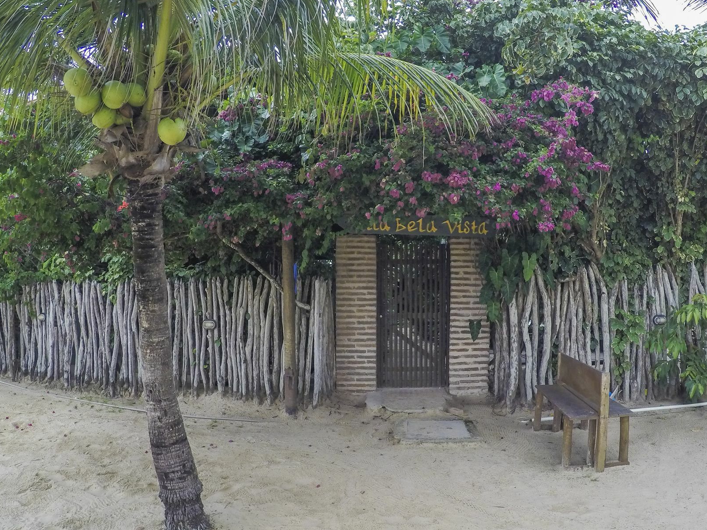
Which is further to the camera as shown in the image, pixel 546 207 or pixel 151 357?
pixel 546 207

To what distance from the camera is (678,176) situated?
20.3 ft

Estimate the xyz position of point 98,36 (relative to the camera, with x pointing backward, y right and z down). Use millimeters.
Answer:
(-3358, -1498, -1341)

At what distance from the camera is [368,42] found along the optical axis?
6246mm

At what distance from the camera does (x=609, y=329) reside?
6.14 metres

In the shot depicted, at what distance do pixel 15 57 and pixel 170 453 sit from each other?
248cm

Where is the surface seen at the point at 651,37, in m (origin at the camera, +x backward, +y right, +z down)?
(-5.87, 3.00, -2.29)

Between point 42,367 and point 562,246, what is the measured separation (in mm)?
6725

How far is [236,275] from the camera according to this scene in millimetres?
6598

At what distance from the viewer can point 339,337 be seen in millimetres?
6423

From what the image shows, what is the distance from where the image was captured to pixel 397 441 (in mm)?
5411

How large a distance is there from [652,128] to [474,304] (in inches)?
103

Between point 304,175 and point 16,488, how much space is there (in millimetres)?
3558

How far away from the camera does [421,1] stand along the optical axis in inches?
269

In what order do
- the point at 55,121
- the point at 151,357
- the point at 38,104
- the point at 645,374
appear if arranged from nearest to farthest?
the point at 151,357 → the point at 38,104 → the point at 55,121 → the point at 645,374

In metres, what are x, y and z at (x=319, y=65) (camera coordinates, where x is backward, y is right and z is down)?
(-3.94, -0.23, -1.37)

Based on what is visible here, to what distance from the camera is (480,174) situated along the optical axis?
5352mm

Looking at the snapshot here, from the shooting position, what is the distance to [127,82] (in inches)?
130

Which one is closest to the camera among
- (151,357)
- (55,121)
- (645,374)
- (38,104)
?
(151,357)

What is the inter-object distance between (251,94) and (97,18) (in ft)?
7.02

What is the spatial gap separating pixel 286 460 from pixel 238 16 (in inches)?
141

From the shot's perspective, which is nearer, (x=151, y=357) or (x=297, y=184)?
(x=151, y=357)

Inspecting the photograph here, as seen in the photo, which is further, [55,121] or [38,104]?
[55,121]
